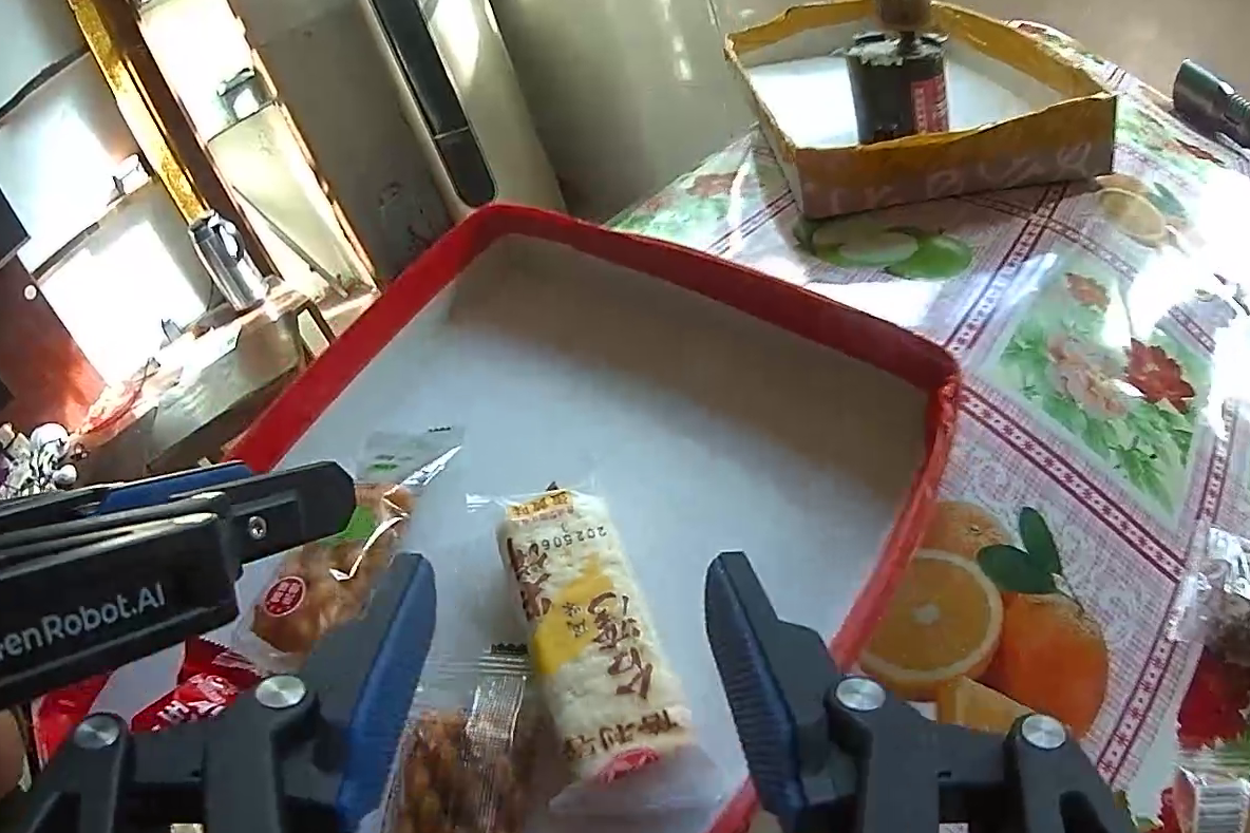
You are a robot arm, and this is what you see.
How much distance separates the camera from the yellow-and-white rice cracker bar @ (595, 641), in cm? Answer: 15.3 cm.
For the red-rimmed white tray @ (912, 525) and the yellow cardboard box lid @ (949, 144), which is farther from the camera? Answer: The yellow cardboard box lid.
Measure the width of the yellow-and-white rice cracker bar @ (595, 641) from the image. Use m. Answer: 0.030 m.
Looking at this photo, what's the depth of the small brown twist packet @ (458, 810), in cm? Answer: 13.7 cm.
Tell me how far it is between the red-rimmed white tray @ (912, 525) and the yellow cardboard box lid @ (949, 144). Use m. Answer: 0.188 m.
